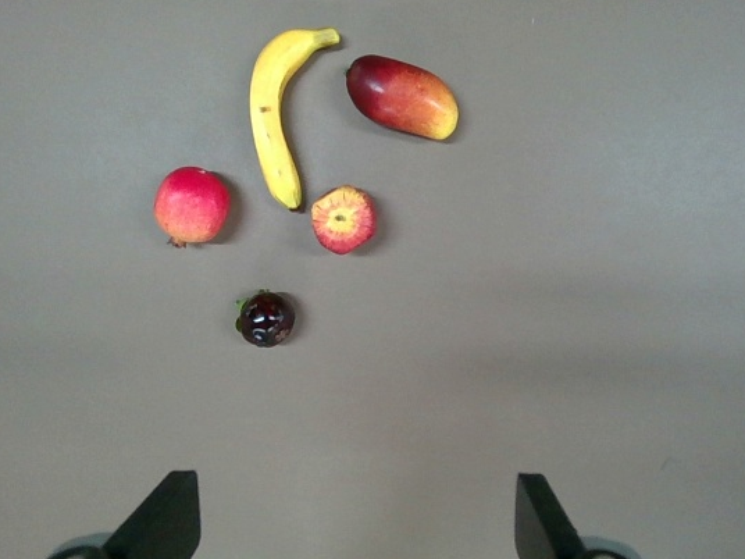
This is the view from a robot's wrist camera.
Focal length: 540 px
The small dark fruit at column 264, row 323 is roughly 59 millimetres across.
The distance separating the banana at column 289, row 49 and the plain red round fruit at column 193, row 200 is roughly 184 millimetres.
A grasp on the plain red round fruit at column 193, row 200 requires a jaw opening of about 74 millimetres.
